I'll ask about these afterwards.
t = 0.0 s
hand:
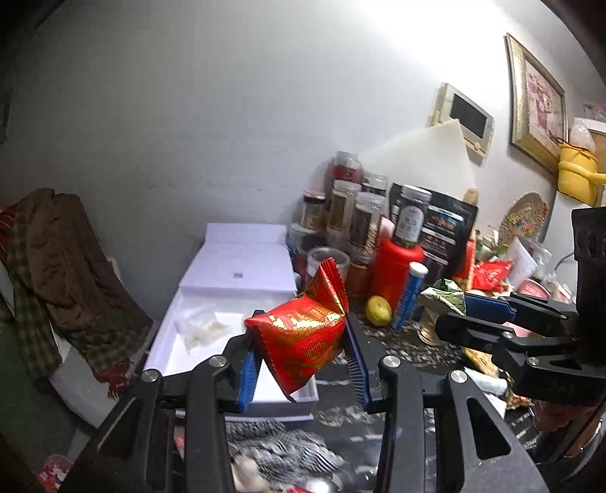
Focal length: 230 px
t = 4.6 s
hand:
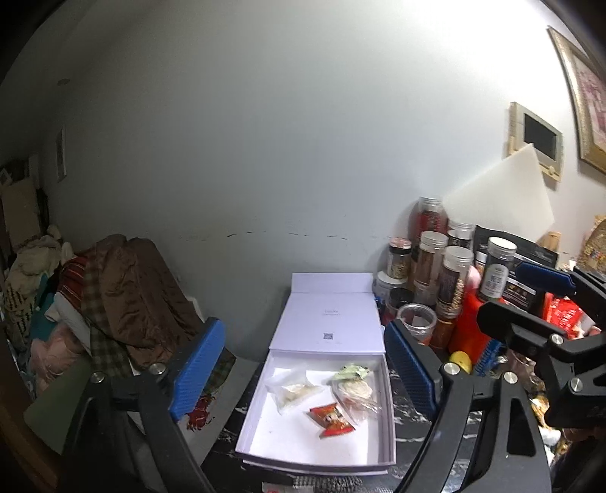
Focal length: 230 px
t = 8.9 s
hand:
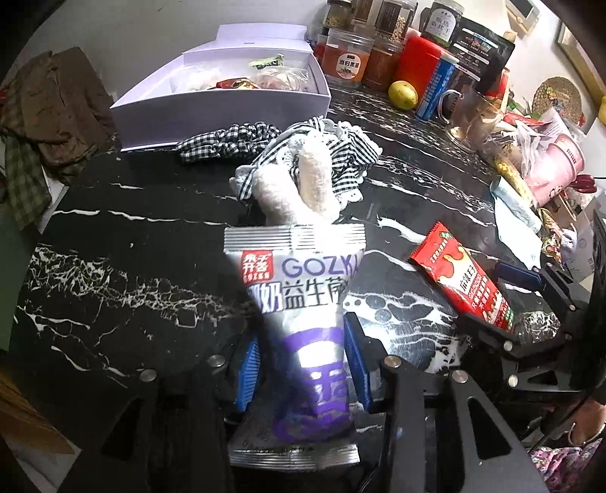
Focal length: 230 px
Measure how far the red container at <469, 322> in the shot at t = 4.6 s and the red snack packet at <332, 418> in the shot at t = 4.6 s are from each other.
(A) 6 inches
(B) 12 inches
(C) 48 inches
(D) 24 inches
B

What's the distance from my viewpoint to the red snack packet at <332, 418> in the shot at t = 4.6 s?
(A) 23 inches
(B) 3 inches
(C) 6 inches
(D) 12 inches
D

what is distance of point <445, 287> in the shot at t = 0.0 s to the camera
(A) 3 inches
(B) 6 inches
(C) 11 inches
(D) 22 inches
B

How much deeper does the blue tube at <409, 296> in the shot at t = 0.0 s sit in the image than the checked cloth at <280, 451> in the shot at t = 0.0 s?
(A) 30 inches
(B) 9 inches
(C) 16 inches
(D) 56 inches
B

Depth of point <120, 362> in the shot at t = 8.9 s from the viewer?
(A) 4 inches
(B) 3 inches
A

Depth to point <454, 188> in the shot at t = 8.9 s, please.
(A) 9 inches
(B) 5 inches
A

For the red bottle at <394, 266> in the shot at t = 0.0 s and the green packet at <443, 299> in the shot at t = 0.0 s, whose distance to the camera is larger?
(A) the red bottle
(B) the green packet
A

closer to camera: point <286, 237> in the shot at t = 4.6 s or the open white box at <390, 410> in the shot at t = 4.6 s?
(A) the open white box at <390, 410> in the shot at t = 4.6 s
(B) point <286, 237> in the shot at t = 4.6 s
A

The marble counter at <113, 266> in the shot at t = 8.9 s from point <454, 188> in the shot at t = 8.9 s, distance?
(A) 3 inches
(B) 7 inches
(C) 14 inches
C

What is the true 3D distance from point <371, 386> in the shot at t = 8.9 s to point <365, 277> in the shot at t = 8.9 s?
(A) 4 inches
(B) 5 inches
A

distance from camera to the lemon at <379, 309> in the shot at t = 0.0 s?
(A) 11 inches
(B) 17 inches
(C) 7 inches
B

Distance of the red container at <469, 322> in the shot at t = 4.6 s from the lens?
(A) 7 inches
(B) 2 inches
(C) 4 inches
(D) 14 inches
D

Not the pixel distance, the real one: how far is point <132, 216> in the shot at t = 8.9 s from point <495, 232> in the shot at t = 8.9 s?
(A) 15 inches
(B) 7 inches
A

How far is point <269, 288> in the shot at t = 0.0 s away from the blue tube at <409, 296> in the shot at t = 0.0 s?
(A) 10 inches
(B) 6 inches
A

